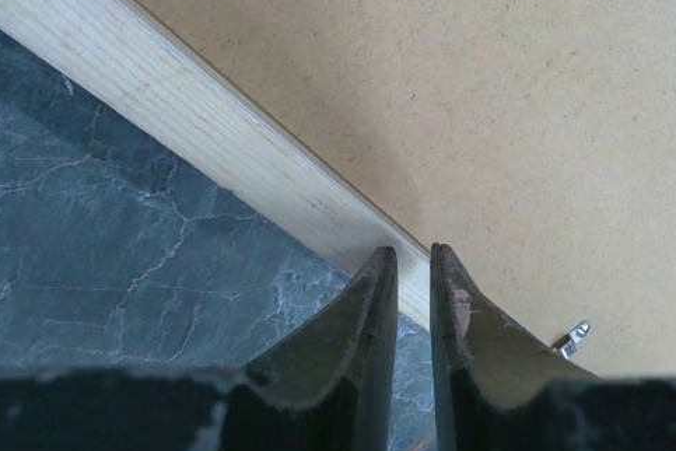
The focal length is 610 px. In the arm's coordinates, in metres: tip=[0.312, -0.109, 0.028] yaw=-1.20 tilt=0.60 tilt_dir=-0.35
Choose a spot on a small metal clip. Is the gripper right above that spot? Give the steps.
Small metal clip: pixel (582, 329)
Spot straight below the gripper: (389, 233)
Gap right in the image: about 0.077 m
Gap up in the image: about -0.062 m
Image right, in the arm's axes = (cos(yaw), sin(yaw)) = (cos(-1.20), sin(-1.20)) = (0.362, -0.932)
Image up, in the arm's axes = (-sin(yaw), cos(yaw)) = (0.932, 0.362)
Move = gap right * image right + gap up * image up = 0.077 * (0.362, -0.932) + (-0.062) * (0.932, 0.362) = (-0.030, -0.094) m
New position = tip + move = (0.312, -0.109) + (-0.030, -0.094) = (0.282, -0.203) m
Distance to move = sqrt((-0.030)^2 + (-0.094)^2) = 0.099 m
Lined up (within 0.02 m)? 0.099 >= 0.02, so no
